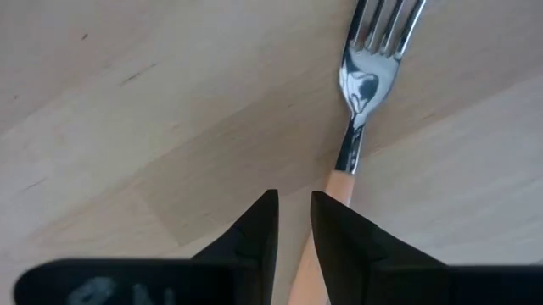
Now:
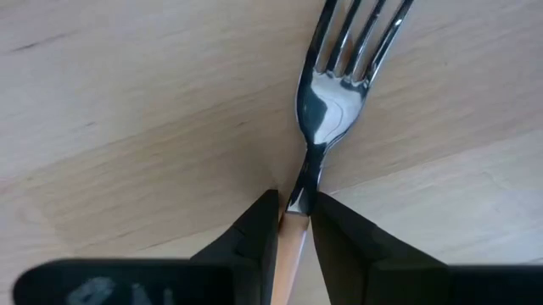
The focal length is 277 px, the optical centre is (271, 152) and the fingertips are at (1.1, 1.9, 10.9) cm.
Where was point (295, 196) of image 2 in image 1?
[341, 158]
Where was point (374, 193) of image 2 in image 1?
[414, 146]
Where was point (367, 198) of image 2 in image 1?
[409, 151]
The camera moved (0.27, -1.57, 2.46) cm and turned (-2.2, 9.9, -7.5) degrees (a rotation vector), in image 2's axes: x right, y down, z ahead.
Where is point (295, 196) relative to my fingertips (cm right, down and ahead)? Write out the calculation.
Same point in image 1: (341, 158)
Lens distortion: small
With the camera's turn undone = (341, 158) rotated by (2.2, -9.9, 7.5) degrees = (291, 153)
Parallax in y = 153 - 196 = -43 px
Pixels from centre = 153 - 152 = 1 px
Depth = (focal length · move down - pixels from centre · move ahead) / parallax = (277 · (-1.57) - 1 · 2.46) / (-43) = (-434.89 - 2.46) / (-43) = -437.35 / (-43) = 10.2 cm
Right of the camera = (x - centre x) · depth / focal length = (295 - 271) · 10.2 / 277 = 0.9 cm
Down from the camera = (y - centre y) · depth / focal length = (196 - 152) · 10.2 / 277 = 1.6 cm
From the fingertips = (right, down, depth) - fingertips = (0.9, 1.6, 10.2) - (1.1, 1.9, 10.9) = (-0.2, -0.3, -0.7) cm
If I closed now, would that point be between the fingertips? yes
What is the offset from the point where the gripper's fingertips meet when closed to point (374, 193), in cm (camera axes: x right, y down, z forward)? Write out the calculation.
Same point in image 1: (414, 146)
Lens distortion: small
With the camera's turn undone = (414, 146) rotated by (2.2, -9.9, 7.5) degrees = (358, 151)
Parallax in y = 151 - 193 = -42 px
Pixels from centre = 151 - 152 = -1 px
Depth = (focal length · move down - pixels from centre · move ahead) / parallax = (277 · (-1.57) - (-1) · 2.46) / (-42) = (-434.89 - (-2.46)) / (-42) = -432.43 / (-42) = 10.3 cm
Right of the camera = (x - centre x) · depth / focal length = (374 - 271) · 10.3 / 277 = 3.8 cm
Down from the camera = (y - centre y) · depth / focal length = (193 - 152) · 10.3 / 277 = 1.5 cm
From the fingertips = (right, down, depth) - fingertips = (3.8, 1.5, 10.3) - (1.1, 1.9, 10.9) = (2.7, -0.4, -0.6) cm
If I closed now, would that point be between the fingertips? maybe
